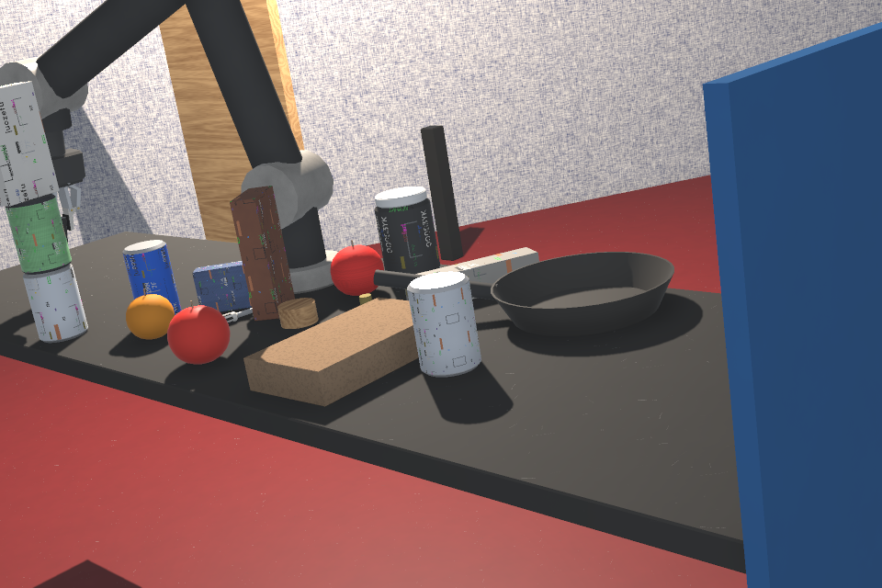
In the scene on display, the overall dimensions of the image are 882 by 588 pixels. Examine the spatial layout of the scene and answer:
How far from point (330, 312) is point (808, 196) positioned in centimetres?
93.0

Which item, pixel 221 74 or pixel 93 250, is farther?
pixel 93 250

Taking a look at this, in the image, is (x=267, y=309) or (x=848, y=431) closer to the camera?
(x=848, y=431)

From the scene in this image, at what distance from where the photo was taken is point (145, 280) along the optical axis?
1731mm

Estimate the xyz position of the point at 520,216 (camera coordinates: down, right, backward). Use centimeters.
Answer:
(-33.7, 34.4, -495.9)

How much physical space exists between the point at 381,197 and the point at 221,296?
0.953ft

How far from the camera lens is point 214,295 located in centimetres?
176.7

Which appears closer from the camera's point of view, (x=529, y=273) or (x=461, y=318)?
(x=461, y=318)

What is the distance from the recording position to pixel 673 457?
1.06m

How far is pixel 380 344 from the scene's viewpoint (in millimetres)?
1377

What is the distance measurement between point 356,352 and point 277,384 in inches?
4.17

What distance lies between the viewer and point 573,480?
1045mm

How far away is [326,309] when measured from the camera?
1701 mm

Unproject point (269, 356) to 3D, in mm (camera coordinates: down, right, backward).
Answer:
(75, -208, -1389)

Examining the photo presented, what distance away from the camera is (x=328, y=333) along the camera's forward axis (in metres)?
1.44

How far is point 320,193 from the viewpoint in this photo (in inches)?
71.68

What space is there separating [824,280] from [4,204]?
1238 mm

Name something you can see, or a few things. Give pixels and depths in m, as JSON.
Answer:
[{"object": "pan", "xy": [571, 290], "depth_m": 1.586}, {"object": "can", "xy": [151, 271], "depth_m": 1.729}]
